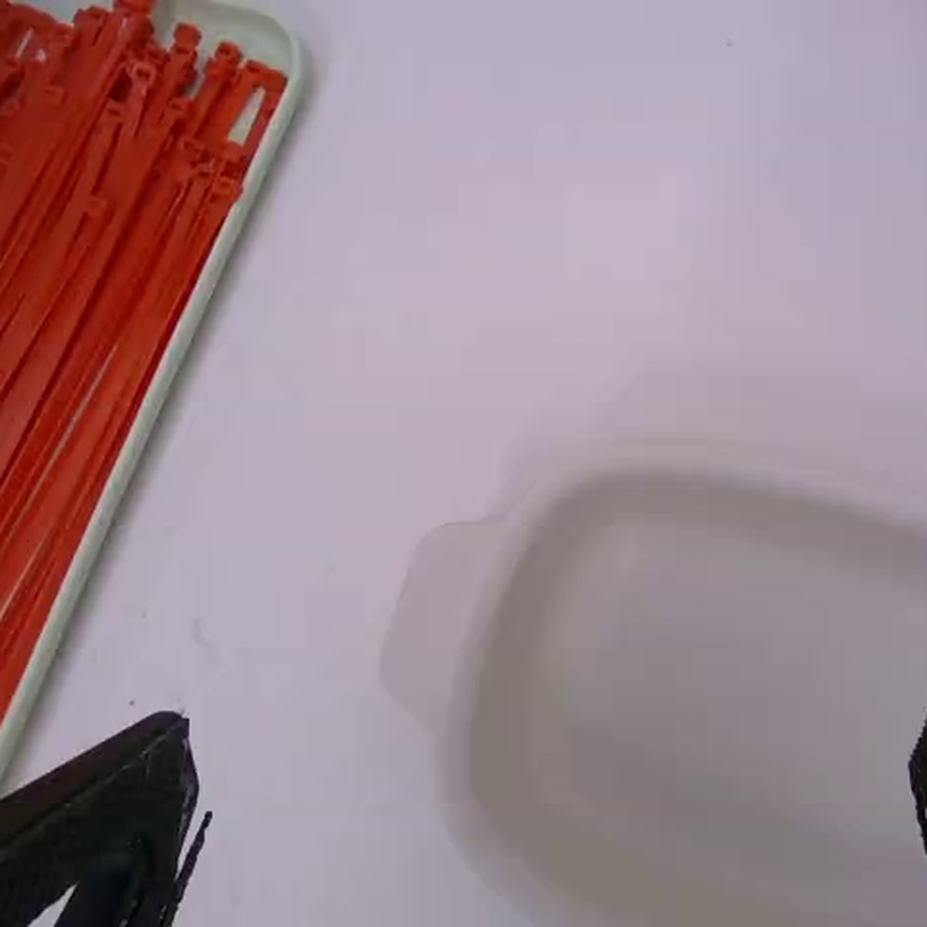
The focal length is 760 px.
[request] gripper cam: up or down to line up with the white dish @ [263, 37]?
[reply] up
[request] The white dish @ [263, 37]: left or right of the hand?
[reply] left
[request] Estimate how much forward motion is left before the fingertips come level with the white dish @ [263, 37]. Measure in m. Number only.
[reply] 0.306
